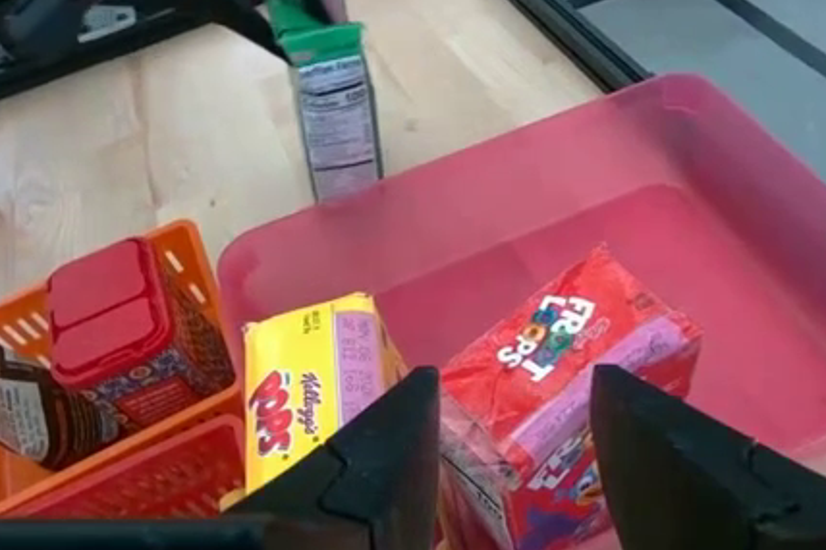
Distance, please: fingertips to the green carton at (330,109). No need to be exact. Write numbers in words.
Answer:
Ten inches.
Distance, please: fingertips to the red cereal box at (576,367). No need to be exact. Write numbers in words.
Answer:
Two inches.
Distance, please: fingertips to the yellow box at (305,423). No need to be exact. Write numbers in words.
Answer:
Three inches.
